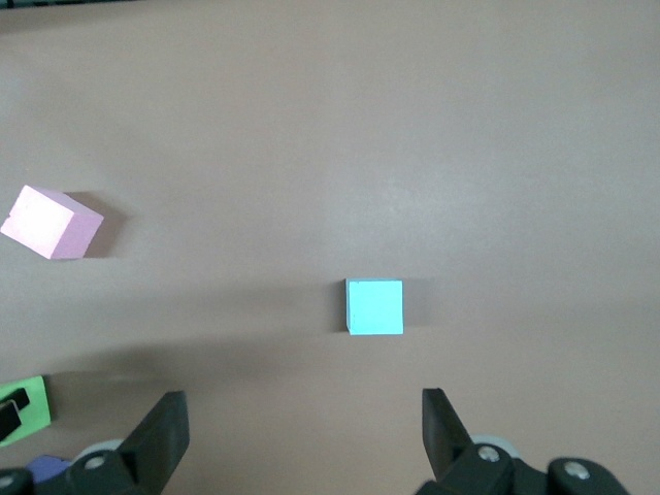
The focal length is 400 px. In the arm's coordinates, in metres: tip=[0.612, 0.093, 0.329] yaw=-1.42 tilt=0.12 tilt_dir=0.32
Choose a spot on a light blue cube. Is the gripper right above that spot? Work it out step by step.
Light blue cube: at (374, 301)
Going straight down, the gripper lands at: (327, 298)
Offset right in the image ≈ 0.054 m
Offset up in the image ≈ 0.002 m
Image right, in the arm's axes = (cos(yaw), sin(yaw)) = (cos(-1.42), sin(-1.42)) = (0.150, -0.989)
Image up, in the arm's axes = (-sin(yaw), cos(yaw)) = (0.989, 0.150)
Move = offset right × image right + offset up × image up = 0.054 × (0.150, -0.989) + 0.002 × (0.989, 0.150) = (0.010, -0.053) m
Target = tip + move = (0.612, 0.093) + (0.010, -0.053) = (0.622, 0.040) m
Distance to move = √(0.010² + (-0.053)²) = 0.054 m
Lined up (within 0.02 m)? 0.054 ≥ 0.02, so no
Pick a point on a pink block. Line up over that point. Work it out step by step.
Pink block: at (48, 222)
Going straight down, the gripper lands at: (327, 298)
Offset right in the image ≈ -0.306 m
Offset up in the image ≈ 0.096 m
Image right, in the arm's axes = (cos(yaw), sin(yaw)) = (cos(-1.42), sin(-1.42)) = (0.150, -0.989)
Image up, in the arm's axes = (-sin(yaw), cos(yaw)) = (0.989, 0.150)
Move = offset right × image right + offset up × image up = -0.306 × (0.150, -0.989) + 0.096 × (0.989, 0.150) = (0.049, 0.317) m
Target = tip + move = (0.612, 0.093) + (0.049, 0.317) = (0.661, 0.410) m
Distance to move = √(0.049² + 0.317²) = 0.321 m
Lined up before the move (within 0.02 m)? 0.321 ≥ 0.02, so no
